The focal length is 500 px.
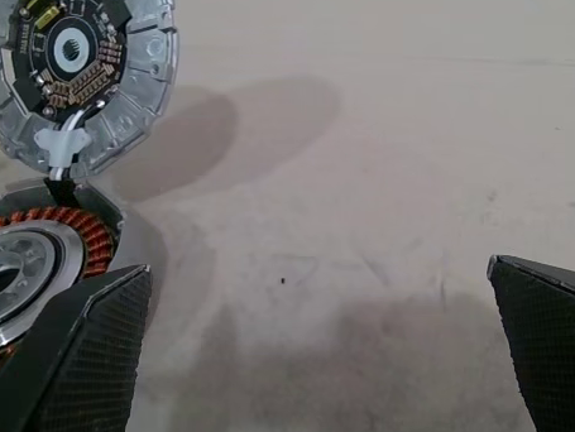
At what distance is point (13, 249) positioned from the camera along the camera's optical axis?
0.559ft

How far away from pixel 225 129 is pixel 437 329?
0.490ft

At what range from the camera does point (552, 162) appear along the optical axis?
0.185m

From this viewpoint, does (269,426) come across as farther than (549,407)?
Yes

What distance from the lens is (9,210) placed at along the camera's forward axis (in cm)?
19.2

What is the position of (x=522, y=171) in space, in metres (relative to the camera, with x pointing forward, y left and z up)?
(0.185, -0.086, 0.017)

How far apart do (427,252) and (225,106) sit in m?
0.146

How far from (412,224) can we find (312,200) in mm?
41

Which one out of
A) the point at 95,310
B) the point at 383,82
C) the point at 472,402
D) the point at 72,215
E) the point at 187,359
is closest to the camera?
the point at 95,310

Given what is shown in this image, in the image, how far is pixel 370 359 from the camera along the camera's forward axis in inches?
5.57

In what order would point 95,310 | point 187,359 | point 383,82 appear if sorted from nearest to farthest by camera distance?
point 95,310 → point 187,359 → point 383,82

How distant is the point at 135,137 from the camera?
7.01 inches

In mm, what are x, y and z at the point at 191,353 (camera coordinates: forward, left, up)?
(155, 30, -43)

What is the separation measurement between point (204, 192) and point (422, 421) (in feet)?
0.426

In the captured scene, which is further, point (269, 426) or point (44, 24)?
point (44, 24)

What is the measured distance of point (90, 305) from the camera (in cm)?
7.7

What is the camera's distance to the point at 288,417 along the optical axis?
133 millimetres

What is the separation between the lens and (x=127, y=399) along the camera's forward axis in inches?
3.46

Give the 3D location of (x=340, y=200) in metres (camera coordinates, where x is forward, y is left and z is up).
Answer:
(0.195, -0.020, 0.006)

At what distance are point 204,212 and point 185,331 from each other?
2.30 inches

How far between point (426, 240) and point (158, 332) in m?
0.095

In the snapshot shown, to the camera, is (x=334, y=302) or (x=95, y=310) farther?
(x=334, y=302)

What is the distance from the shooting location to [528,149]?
193 mm
